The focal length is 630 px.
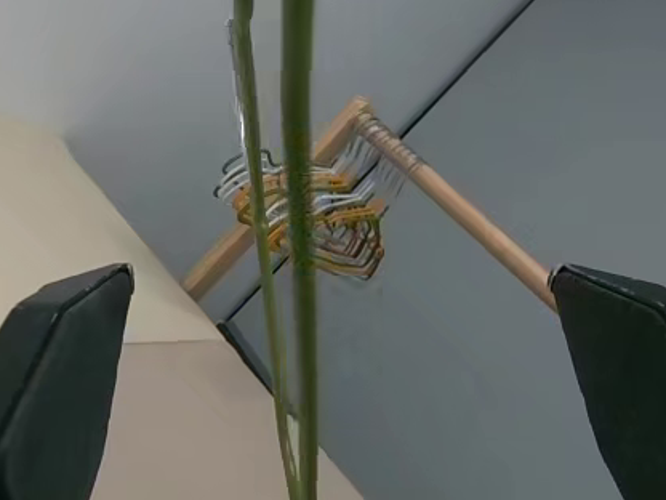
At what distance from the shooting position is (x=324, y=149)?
0.757 meters

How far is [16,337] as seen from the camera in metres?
0.070

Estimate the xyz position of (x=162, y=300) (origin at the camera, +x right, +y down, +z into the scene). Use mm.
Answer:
(-186, 56, 674)

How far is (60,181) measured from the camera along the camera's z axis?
2.343ft

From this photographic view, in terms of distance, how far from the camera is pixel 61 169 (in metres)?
0.753

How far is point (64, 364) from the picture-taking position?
0.071m

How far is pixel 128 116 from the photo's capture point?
0.838 metres

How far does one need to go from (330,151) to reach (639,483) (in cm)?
69.2

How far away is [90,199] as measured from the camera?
74.7 cm

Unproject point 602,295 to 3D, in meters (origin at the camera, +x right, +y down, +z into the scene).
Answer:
(0.039, 0.007, 0.095)

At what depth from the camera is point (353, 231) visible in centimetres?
77.9

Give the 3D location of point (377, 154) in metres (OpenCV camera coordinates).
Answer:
(0.050, -0.111, 0.748)

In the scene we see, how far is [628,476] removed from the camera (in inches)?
3.45
